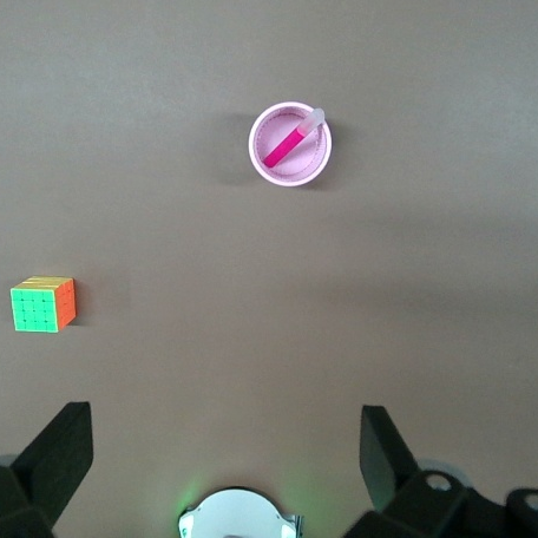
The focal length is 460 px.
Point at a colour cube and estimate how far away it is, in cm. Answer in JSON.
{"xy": [43, 301], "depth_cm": 59.1}
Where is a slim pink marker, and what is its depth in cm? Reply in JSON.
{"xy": [315, 118], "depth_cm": 48.3}
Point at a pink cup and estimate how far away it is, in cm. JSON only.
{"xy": [276, 128], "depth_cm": 57.4}
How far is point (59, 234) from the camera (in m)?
0.63
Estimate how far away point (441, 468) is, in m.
0.69
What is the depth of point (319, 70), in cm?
56.6
